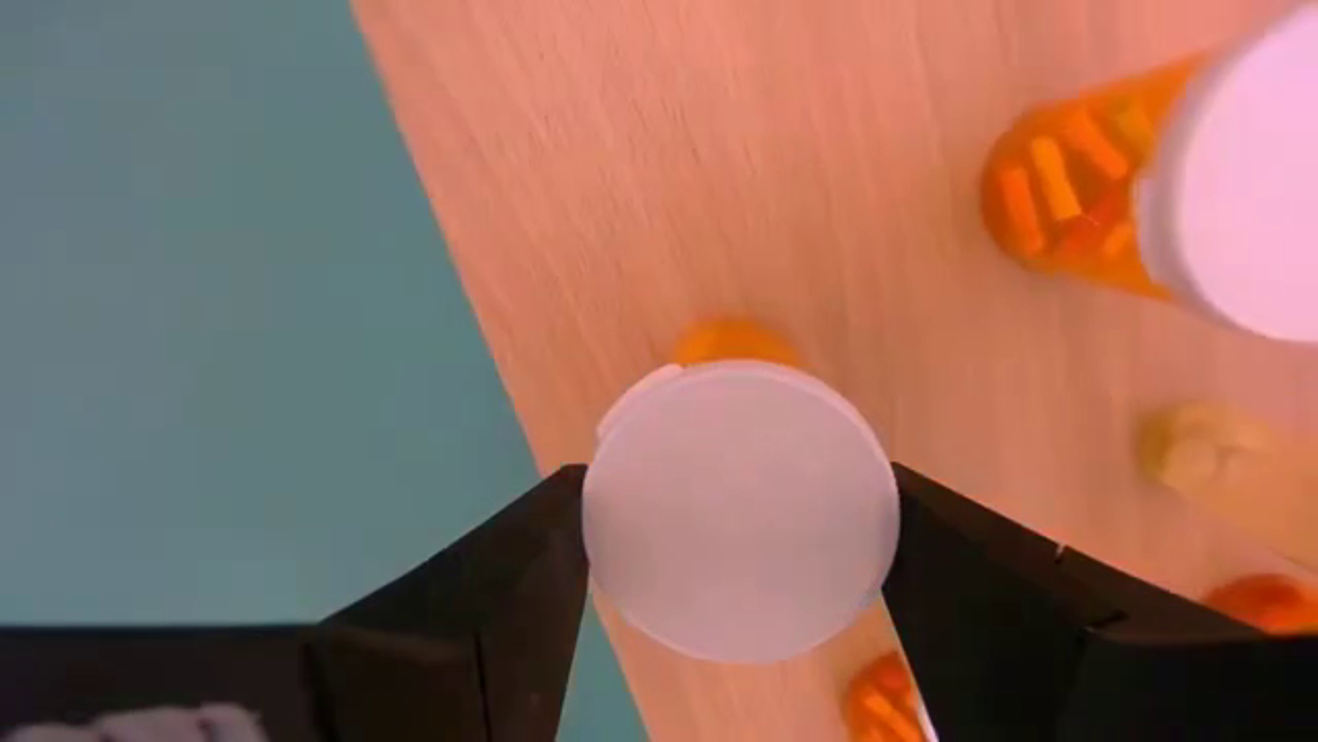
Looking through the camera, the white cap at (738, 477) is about 9.0 cm away.
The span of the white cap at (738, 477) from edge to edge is 4.3 cm.
